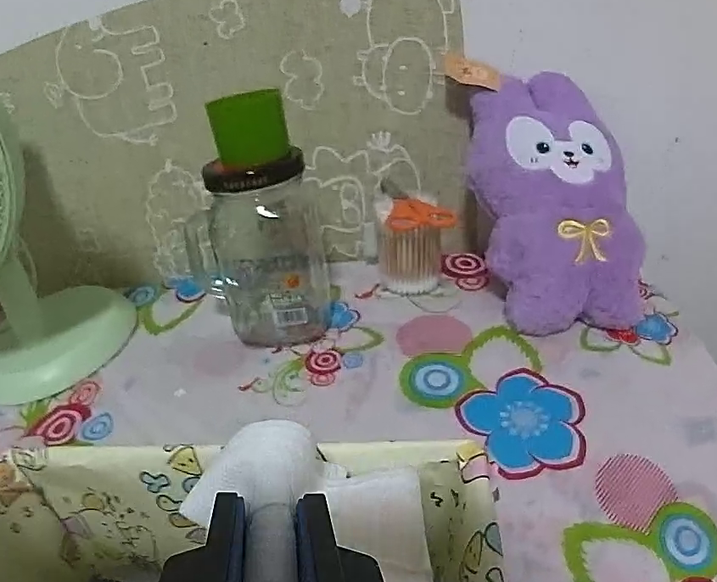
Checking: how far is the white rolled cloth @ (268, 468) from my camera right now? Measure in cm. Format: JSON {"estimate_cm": 12.4}
